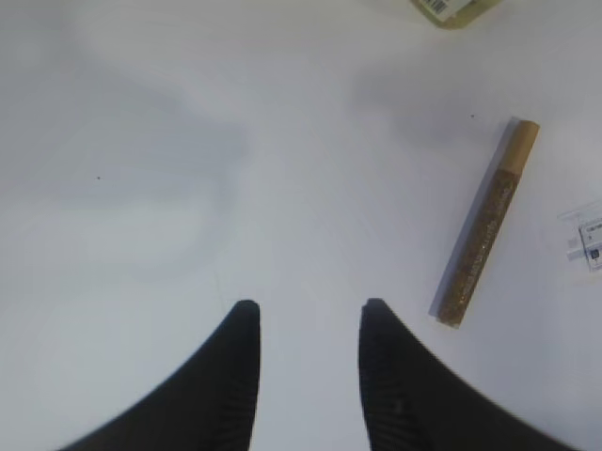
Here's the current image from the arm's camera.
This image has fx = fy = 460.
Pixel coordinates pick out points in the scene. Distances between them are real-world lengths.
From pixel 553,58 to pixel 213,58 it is 20.3 cm.
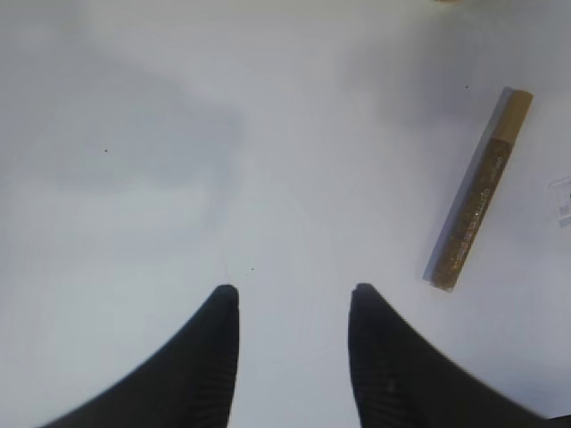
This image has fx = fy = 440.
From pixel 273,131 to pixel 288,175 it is 2.8 cm.
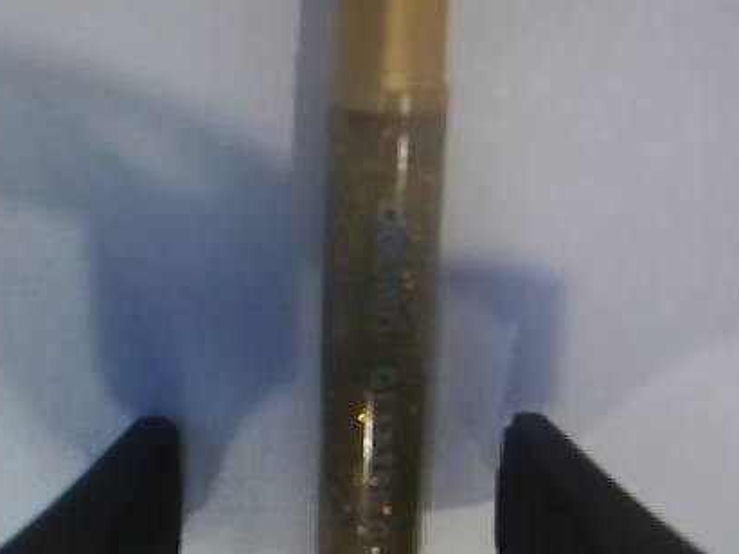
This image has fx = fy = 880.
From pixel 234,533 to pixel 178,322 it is 3.3 cm.
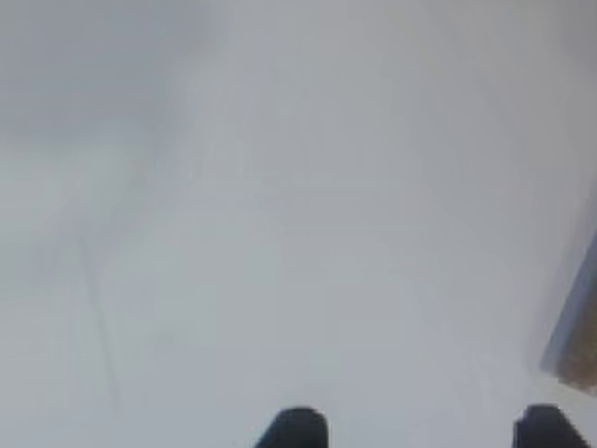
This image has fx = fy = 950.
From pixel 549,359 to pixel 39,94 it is 16.3 cm.
